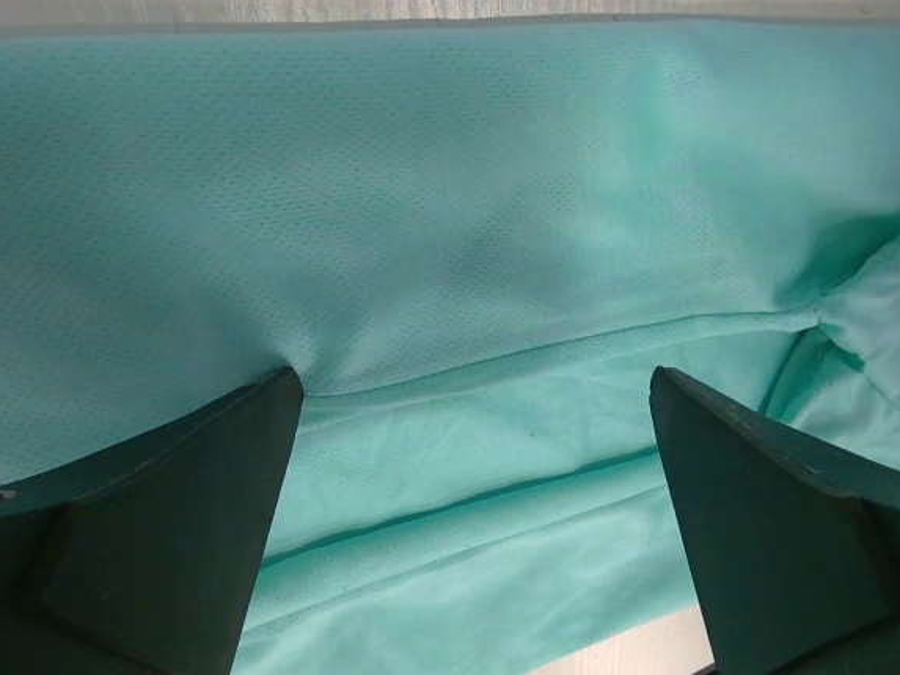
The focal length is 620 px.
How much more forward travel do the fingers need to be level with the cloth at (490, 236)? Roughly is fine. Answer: 2cm or so.
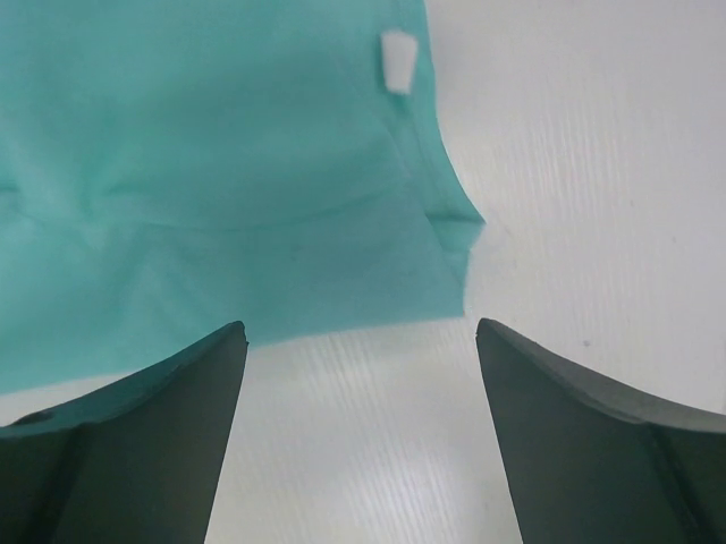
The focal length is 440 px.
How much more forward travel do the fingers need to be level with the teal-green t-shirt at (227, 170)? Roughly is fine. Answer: 10cm or so.
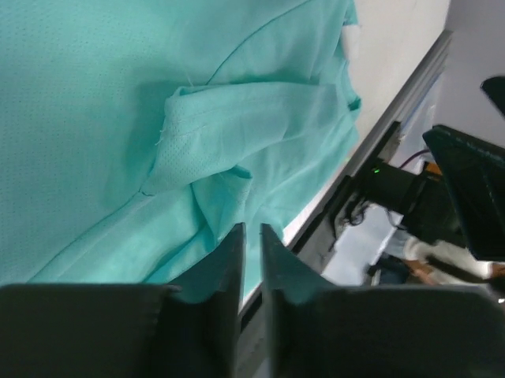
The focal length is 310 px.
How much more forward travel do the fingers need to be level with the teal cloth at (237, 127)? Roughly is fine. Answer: 5cm or so.
